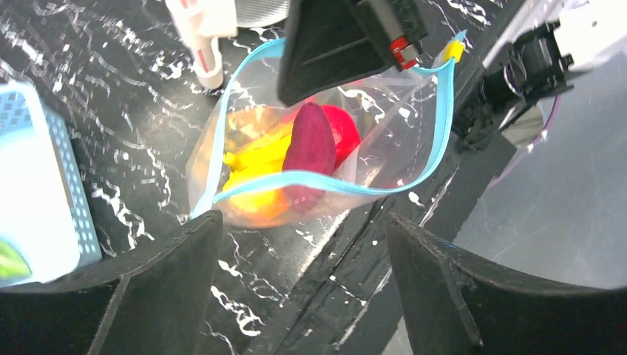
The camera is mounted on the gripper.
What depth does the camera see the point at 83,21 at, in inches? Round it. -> Its depth is about 17 in.
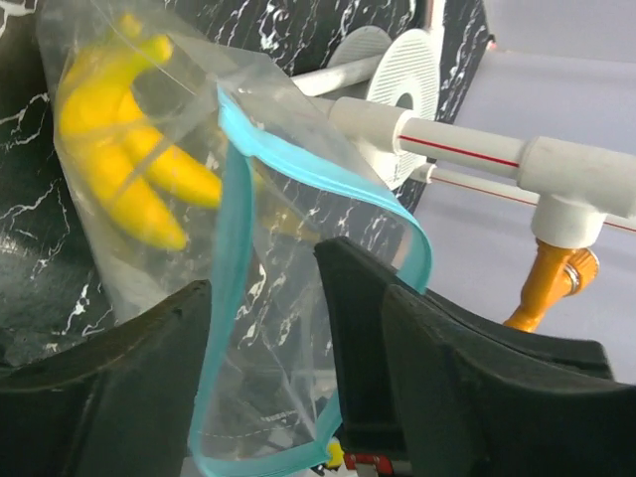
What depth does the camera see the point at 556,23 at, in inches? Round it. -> Its depth is about 31 in.
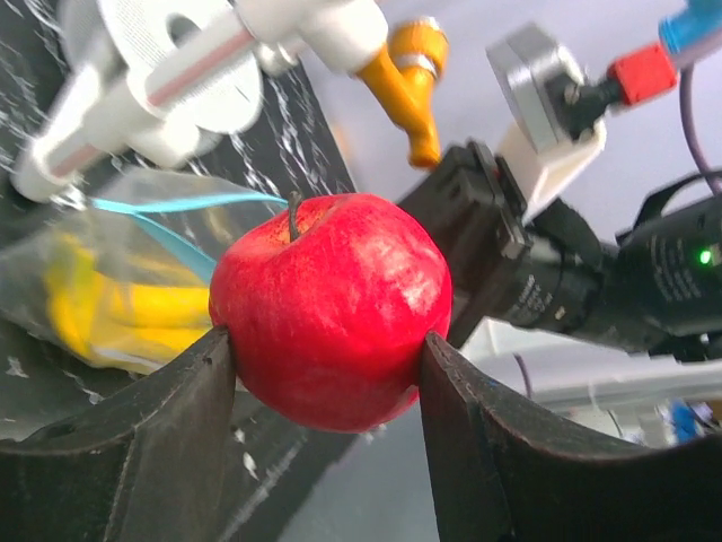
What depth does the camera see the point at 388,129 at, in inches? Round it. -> Its depth is about 33 in.
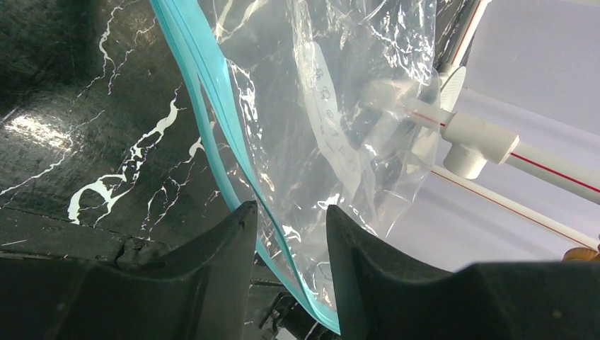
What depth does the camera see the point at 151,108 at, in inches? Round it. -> Its depth is about 7 in.
